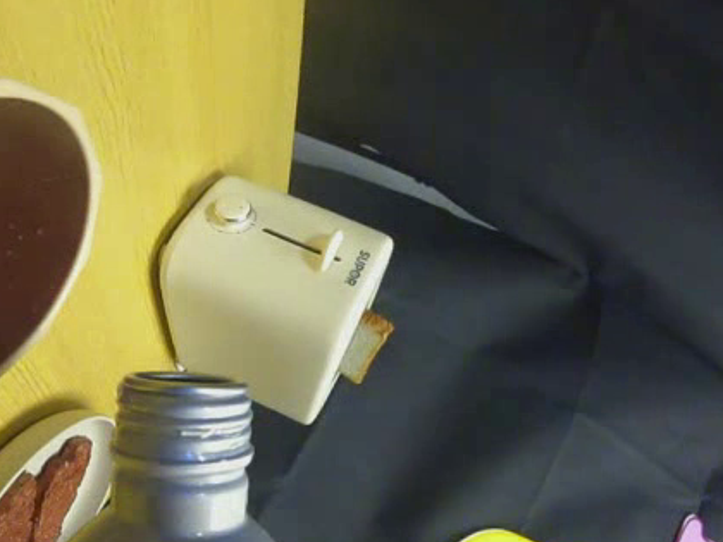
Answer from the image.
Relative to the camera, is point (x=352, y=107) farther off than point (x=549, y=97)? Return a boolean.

True

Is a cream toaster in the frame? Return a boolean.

True

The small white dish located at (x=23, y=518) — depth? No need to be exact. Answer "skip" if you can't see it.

0.29m.

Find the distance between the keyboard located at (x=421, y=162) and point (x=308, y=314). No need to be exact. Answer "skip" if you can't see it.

skip

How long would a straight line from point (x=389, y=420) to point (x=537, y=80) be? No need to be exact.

0.61m.

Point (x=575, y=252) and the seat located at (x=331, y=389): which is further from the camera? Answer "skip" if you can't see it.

skip

